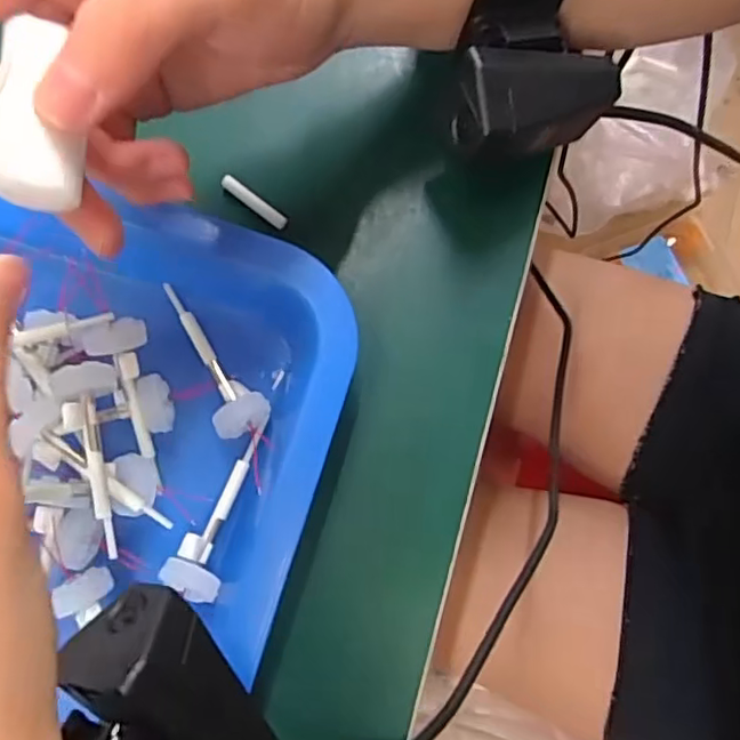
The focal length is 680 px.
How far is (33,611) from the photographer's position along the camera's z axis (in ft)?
0.397

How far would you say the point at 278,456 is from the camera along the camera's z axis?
0.842 feet

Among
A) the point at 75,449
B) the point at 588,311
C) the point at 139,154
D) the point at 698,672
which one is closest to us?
the point at 139,154

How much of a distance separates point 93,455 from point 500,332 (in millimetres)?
157

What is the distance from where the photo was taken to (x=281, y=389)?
0.262 meters

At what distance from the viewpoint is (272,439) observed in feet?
0.854

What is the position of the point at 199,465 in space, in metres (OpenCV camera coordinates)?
(-0.063, 0.035, 0.249)

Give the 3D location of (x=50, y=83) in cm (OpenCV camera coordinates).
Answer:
(-7.2, -6.4, 15.3)

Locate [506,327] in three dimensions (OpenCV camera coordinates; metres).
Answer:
(0.054, -0.017, 0.270)

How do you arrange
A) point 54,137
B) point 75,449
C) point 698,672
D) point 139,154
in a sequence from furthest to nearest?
point 698,672 → point 75,449 → point 139,154 → point 54,137

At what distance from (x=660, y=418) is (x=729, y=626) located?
0.131 metres

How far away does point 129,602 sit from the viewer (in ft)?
0.573

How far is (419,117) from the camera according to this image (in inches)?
11.61

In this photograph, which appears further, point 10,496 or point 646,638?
point 646,638

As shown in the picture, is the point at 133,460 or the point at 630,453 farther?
the point at 630,453

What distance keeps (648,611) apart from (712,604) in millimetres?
37

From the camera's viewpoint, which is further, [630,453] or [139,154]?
[630,453]

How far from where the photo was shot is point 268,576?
0.777 feet

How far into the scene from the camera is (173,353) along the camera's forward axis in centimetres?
25.2

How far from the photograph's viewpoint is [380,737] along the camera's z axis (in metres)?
0.241

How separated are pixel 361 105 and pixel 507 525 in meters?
0.308

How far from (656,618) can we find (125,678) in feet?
1.200

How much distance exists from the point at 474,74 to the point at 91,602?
21.8 centimetres
